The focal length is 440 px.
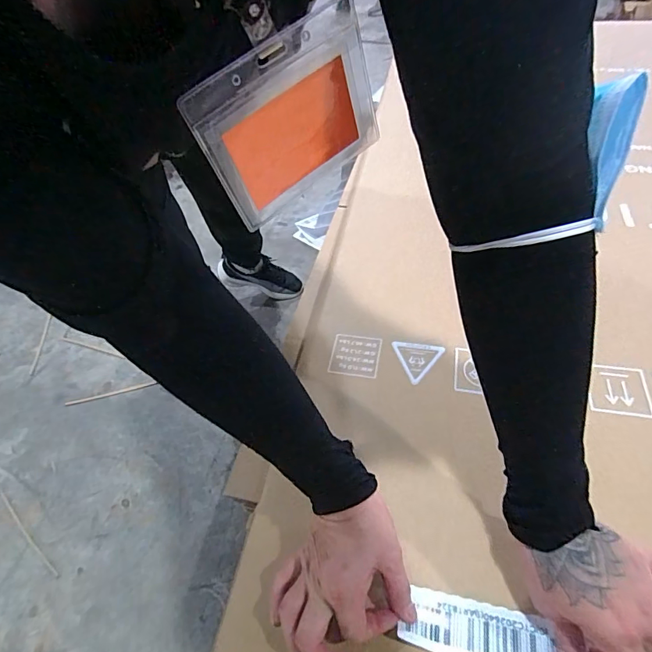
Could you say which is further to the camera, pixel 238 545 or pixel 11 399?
pixel 11 399

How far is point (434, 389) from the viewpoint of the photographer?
52.5 cm

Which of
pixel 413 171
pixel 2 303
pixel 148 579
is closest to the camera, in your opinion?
pixel 413 171

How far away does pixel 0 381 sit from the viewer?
3.963ft

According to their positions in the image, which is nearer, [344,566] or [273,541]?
[344,566]

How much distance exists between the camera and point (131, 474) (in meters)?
0.999

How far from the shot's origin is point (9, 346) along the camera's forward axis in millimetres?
1292

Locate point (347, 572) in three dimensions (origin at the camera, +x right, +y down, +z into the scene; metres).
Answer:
(0.017, 0.198, 0.358)

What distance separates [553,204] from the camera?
0.262m

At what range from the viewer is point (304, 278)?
1365mm

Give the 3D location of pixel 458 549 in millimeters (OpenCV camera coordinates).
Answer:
(124, 209, 417)

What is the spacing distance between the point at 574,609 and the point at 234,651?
274mm

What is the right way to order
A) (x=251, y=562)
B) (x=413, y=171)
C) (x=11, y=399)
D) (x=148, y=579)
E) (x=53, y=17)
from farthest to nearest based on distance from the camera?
(x=11, y=399) > (x=148, y=579) > (x=413, y=171) > (x=251, y=562) > (x=53, y=17)

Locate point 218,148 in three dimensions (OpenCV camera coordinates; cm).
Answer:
(-5.4, -9.0, 21.8)

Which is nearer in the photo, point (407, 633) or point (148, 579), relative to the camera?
point (407, 633)

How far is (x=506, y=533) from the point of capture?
41.6 centimetres

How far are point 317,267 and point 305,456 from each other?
379 mm

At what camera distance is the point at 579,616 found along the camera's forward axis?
0.317 meters

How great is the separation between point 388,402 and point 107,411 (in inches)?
34.18

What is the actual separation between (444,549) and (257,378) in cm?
24.5

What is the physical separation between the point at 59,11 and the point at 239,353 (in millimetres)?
237

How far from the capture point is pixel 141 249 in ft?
0.915

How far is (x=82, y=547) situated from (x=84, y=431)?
286mm
